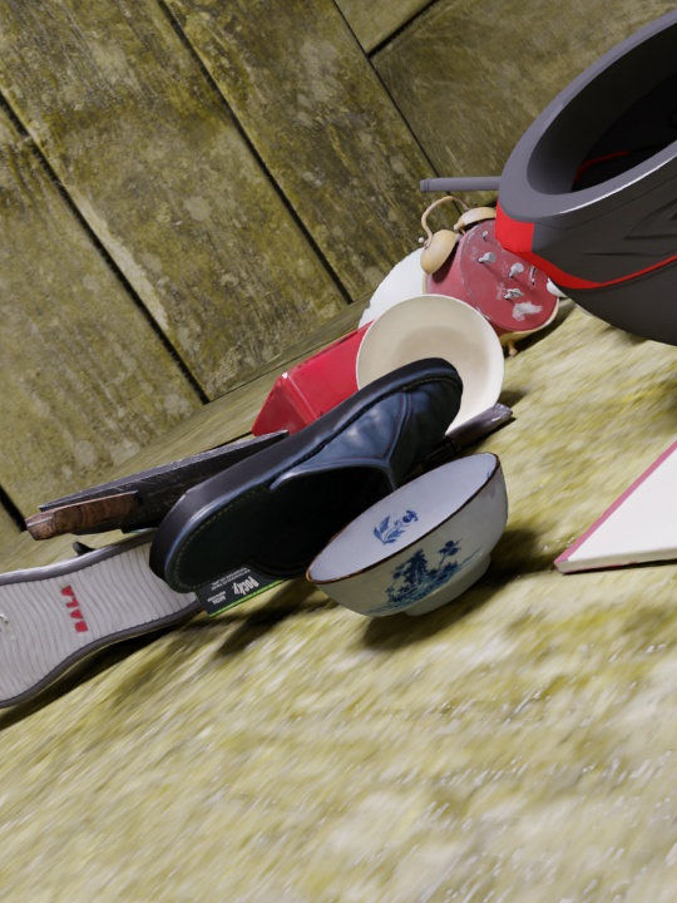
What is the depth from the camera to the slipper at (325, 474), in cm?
76.4
